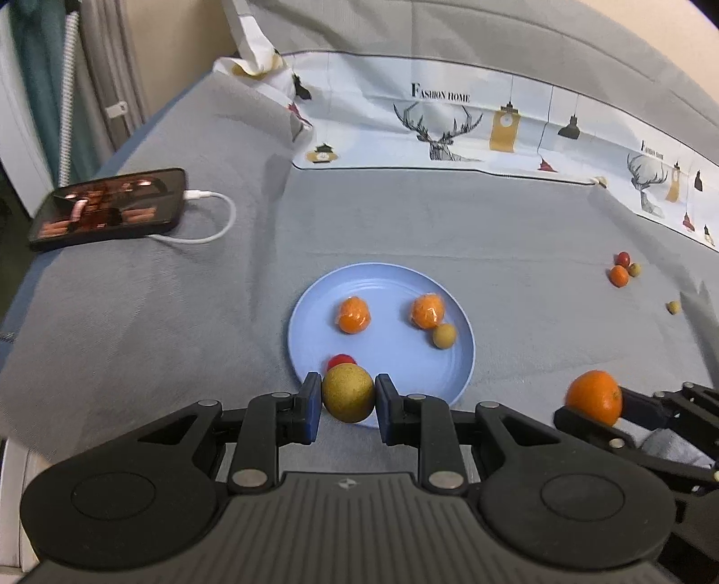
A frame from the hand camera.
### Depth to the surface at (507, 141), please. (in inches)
Depth: 24.8 in.

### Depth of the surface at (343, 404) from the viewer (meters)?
Close to 0.129 m.

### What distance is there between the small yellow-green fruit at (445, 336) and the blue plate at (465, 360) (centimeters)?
roughly 3.5 cm

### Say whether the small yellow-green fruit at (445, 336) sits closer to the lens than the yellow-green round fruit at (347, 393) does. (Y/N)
N.

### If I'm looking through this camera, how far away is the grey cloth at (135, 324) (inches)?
8.1 in, roughly.

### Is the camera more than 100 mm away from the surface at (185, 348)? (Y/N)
Y.

